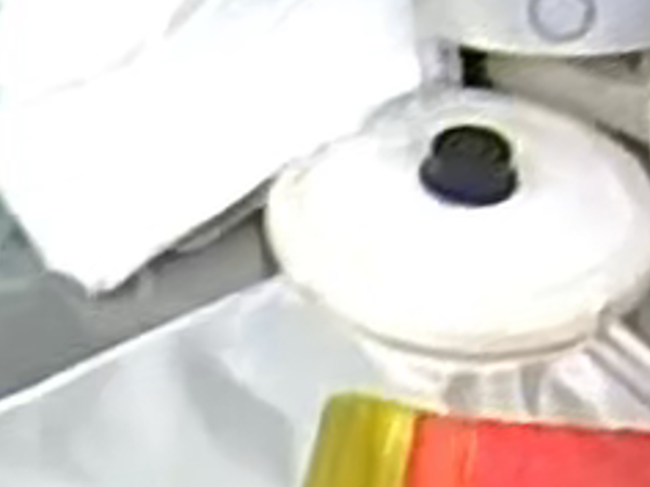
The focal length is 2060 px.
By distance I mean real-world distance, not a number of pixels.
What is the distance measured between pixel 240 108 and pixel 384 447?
0.17 m

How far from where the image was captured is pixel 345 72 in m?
0.80

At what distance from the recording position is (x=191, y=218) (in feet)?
2.57

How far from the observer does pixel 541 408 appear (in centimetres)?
74.4

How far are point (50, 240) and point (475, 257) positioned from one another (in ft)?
0.53

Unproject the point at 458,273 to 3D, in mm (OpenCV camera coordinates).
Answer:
(49, 11, 766)

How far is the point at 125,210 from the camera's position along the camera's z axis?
77.7 cm

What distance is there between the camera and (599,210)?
0.80m

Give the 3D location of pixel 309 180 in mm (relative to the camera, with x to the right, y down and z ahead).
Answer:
(-6, -24, 787)

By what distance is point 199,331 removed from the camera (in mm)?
746

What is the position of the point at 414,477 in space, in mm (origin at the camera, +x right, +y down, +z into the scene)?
(29, 76, 673)

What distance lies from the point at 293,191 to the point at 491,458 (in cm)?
15.3

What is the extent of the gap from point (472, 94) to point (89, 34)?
0.16 meters

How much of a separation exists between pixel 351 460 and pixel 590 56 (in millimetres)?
241

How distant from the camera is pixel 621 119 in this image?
0.83m

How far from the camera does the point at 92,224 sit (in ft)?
2.56

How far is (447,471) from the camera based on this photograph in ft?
2.23
